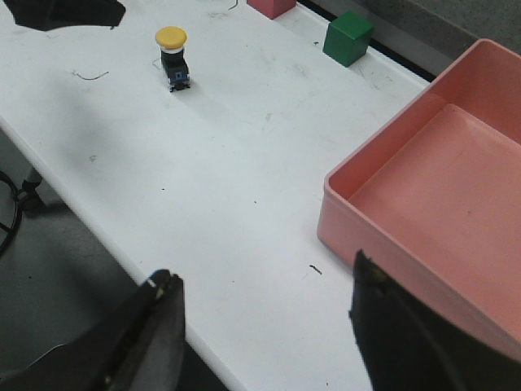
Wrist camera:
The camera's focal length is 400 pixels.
How far in front of the end effector tip, along its axis, is the pink bin at (426, 197)? [centimetres]
roughly 34.3 centimeters
Sideways adjustment for the pink bin at (426, 197)? [centimetres]
right 19.2 centimeters
